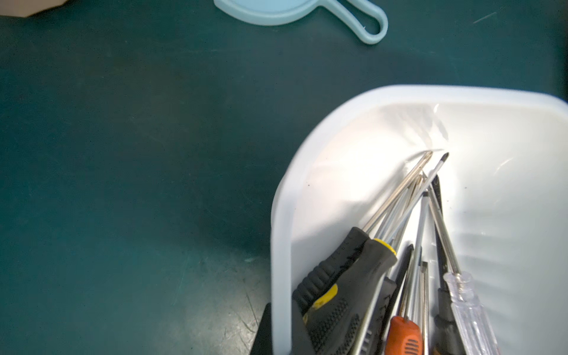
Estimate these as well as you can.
Operator: Does the spot at <223, 128> lie beyond 0.092 m of the camera? Return JSON.
Robot: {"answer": true}
Operator: How far is the spot at <249, 253> away from the spot at <406, 31> (metres)? Return JSON.
Robot: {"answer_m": 0.197}
Operator: How far off is the spot at <143, 13> from whoever took this picture (metres)? Return JSON.
Robot: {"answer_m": 0.138}
Operator: does the spot at <267, 56> sit further than 0.06 m away from the lens
Return JSON.
Robot: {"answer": true}
Operator: Can you tell how far the spot at <249, 253> is from the camera (metres)? Return JSON.
Robot: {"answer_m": 0.142}
Operator: Say whether the spot at <406, 31> is located less than 0.3 m from the camera that shot this. Return JSON.
Robot: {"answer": true}
Operator: Give me the range from the camera to the spot at <263, 97>. Report lengths in metres. Return JSON.
Robot: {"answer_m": 0.144}
Operator: Give the depth of the spot at <187, 150> relative to the camera. Report lengths in metres. Return JSON.
Robot: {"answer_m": 0.140}
